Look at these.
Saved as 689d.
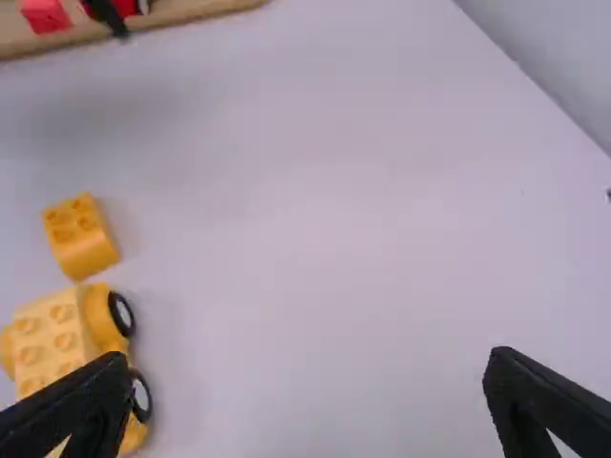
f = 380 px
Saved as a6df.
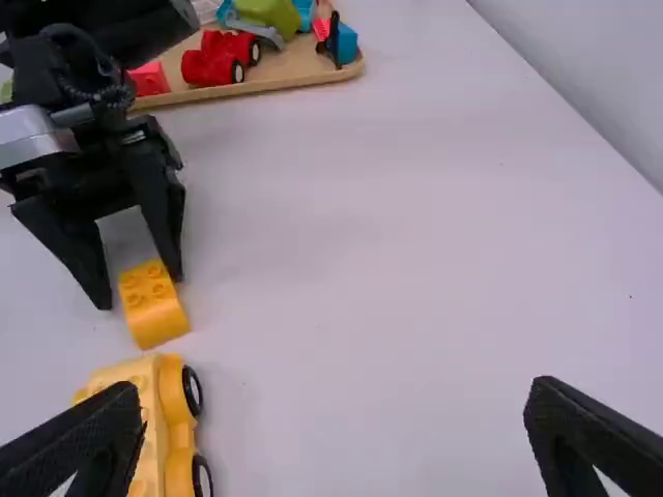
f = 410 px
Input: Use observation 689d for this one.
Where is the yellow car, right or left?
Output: left
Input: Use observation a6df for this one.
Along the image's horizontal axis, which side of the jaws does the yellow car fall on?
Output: left
